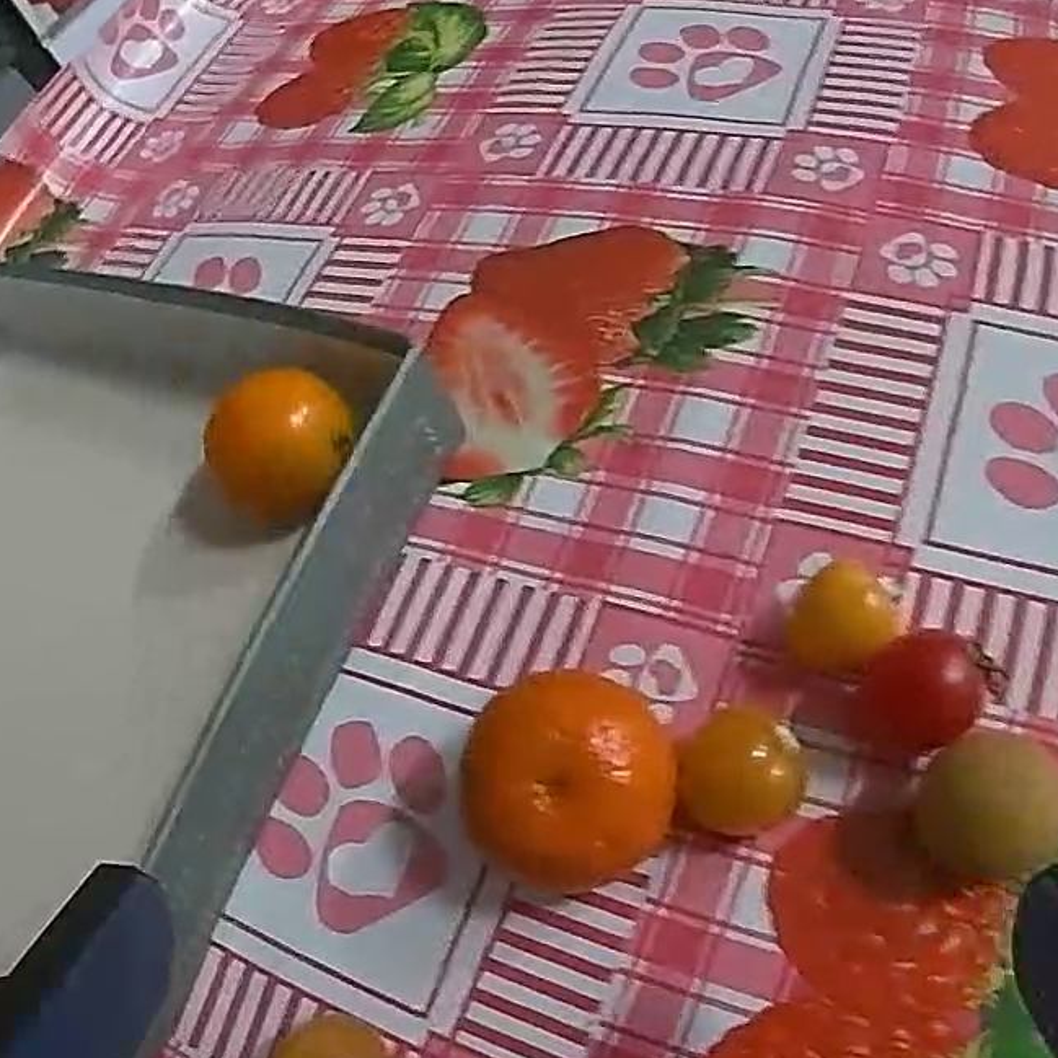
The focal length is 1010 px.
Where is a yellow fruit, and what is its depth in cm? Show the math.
Location: (845, 612)
Edge pixels: (792, 659), (881, 582)
Size in the image = √((881 - 792)² + (659 - 582)²) = 118 px
Real size ≈ 2.2 cm
Distance = focal length × real size / size in the image = 1010 × 2.2 / 118 = 18.8 cm
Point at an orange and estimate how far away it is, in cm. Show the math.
Location: (564, 758)
Edge pixels: (568, 670), (568, 892)
Size in the image = 892 - 670 = 222 px
Real size ≈ 3.9 cm
Distance = focal length × real size / size in the image = 1010 × 3.9 / 222 = 17.7 cm
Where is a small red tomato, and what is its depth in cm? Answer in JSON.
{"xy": [926, 685], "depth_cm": 16.9}
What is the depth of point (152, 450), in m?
0.263
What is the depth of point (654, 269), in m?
0.250
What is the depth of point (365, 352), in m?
0.220
